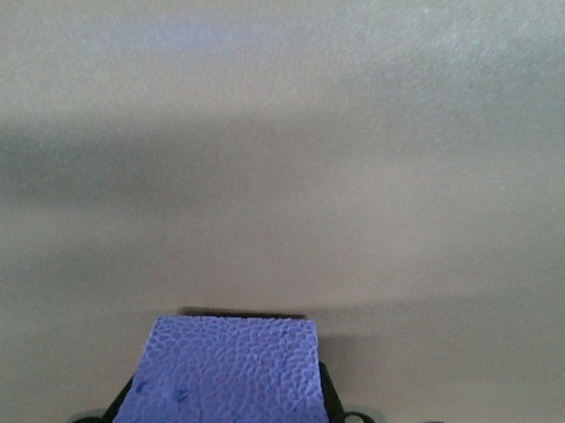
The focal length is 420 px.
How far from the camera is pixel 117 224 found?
0.516 feet

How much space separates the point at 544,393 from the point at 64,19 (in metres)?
0.227

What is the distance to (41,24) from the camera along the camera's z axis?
0.139m

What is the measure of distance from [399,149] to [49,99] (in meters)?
0.123

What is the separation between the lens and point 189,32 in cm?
13.8

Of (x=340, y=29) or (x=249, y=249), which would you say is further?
(x=249, y=249)

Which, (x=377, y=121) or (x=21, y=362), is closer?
(x=377, y=121)

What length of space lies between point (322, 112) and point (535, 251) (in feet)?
0.301

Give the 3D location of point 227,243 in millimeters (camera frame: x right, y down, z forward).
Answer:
(-21, 12, 158)

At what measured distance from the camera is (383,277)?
16.0cm

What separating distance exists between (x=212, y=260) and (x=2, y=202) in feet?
0.275

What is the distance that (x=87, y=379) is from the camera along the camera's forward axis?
17.8cm

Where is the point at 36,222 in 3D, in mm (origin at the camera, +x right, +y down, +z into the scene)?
(-96, 4, 158)

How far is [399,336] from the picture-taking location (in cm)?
16.7

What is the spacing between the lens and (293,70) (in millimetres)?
141

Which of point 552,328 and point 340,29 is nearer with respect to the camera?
point 340,29

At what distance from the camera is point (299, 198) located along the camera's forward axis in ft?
0.500

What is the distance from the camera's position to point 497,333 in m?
0.165

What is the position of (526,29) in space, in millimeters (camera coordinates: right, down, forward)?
(75, -56, 136)

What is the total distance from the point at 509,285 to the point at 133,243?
0.467ft
